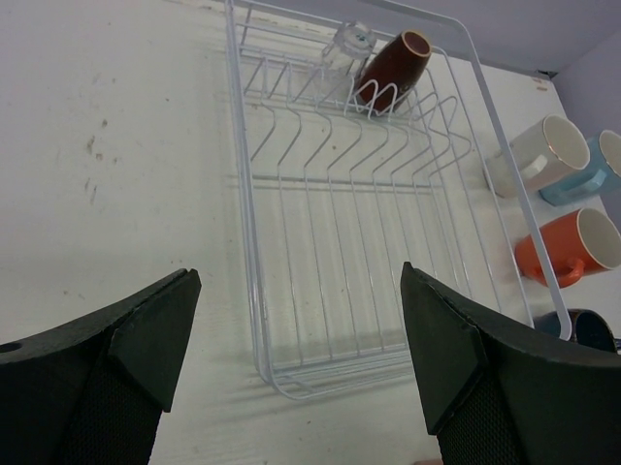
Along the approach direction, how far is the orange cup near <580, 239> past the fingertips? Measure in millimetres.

Approximately 210 millimeters.

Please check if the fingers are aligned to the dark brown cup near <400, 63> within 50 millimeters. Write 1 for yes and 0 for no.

0

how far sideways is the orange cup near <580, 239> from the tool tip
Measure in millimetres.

323 millimeters right.

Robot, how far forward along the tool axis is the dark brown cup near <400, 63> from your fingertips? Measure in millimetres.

Approximately 363 millimeters.

